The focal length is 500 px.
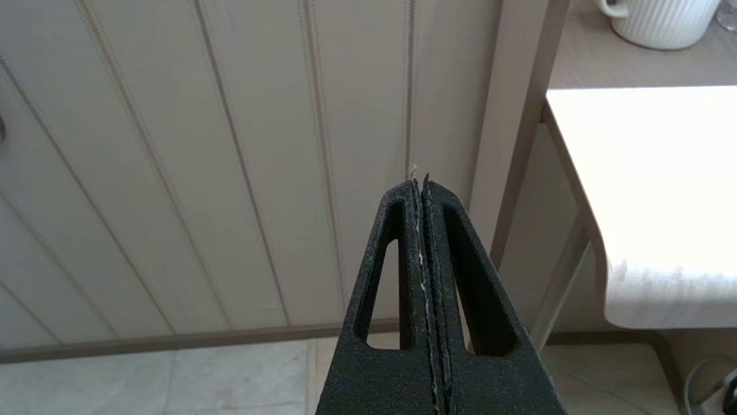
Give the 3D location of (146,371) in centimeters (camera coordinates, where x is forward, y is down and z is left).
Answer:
(123.1, 40.3, 54.3)

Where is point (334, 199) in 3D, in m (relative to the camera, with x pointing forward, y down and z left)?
(0.836, -0.013, 0.053)

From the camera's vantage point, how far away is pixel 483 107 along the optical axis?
0.70 metres

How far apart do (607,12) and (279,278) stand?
0.73m

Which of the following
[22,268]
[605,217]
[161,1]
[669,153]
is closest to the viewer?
[605,217]

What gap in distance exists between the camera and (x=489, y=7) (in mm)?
589

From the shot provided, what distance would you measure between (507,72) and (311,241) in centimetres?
49.1

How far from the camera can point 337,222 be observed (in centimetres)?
88.0

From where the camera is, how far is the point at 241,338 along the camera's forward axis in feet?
3.91

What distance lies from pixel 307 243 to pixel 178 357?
569 mm

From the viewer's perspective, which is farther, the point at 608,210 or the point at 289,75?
the point at 289,75

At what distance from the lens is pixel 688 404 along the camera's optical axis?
1.17 m

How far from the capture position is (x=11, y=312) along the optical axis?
3.565ft

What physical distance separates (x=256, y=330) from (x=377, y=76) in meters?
0.73

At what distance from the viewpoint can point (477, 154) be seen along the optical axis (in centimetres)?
76.6

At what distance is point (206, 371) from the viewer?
3.964 feet

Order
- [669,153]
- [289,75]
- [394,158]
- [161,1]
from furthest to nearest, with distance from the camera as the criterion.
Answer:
[394,158] > [289,75] > [161,1] > [669,153]

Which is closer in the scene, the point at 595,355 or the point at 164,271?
the point at 164,271

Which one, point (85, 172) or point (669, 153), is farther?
point (85, 172)

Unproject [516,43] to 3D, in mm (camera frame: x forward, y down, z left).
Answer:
(520, -170, -156)

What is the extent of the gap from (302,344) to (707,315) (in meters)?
0.99

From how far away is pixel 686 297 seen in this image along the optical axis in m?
0.35

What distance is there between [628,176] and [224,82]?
497mm
